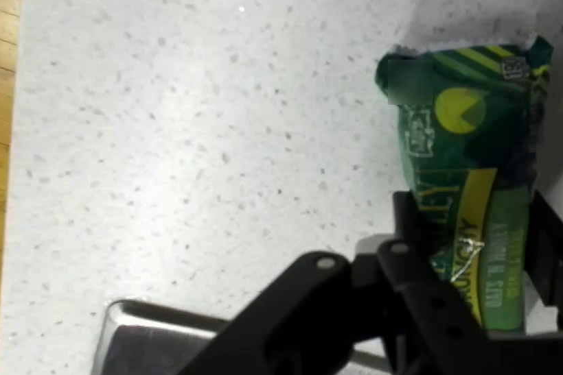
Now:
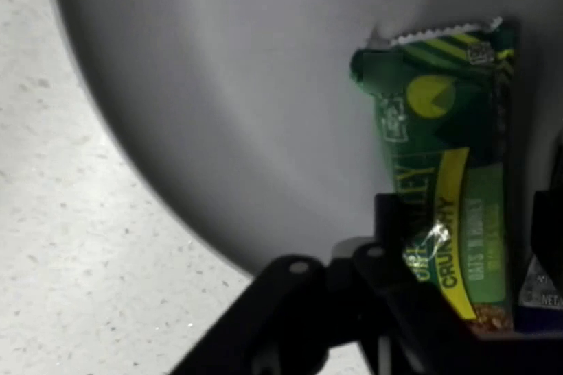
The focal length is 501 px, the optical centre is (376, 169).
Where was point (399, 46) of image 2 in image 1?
moved
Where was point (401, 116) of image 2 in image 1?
moved
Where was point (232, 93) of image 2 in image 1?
out of view
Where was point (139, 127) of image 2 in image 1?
out of view
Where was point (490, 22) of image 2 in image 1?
moved
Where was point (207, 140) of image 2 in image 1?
out of view
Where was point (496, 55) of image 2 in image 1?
moved
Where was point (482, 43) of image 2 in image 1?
moved
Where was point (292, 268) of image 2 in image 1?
on the gripper
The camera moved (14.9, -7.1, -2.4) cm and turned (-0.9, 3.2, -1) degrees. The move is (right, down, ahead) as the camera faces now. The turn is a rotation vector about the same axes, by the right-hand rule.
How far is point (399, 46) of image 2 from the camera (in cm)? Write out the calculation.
Match in image 1: it moved, so can't triangulate
Estimated depth ~ 15.8 cm
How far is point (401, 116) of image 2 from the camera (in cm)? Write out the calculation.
Match in image 1: it moved, so can't triangulate
Estimated depth ~ 14.9 cm
